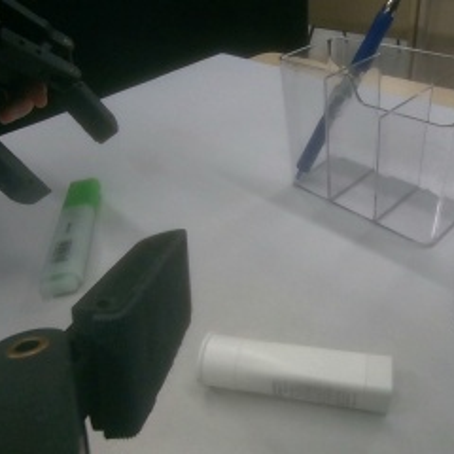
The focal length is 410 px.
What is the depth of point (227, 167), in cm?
36.6
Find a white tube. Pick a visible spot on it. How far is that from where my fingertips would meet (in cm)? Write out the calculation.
Where the fingertips would meet: pixel (319, 258), depth ~ 11.2 cm
White tube: pixel (294, 371), depth ~ 18.3 cm
Ahead = object depth - fingertip depth = 18.3 - 11.2 = 7.1 cm
Right of the fingertips ~ -0.5 cm
Down from the fingertips ~ 5.6 cm
Distance = sqrt(ahead**2 + right**2 + down**2) = sqrt(7.1**2 + (-0.5)**2 + 5.6**2) = 9.1 cm
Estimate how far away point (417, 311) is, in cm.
23.0
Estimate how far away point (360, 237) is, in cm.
28.0
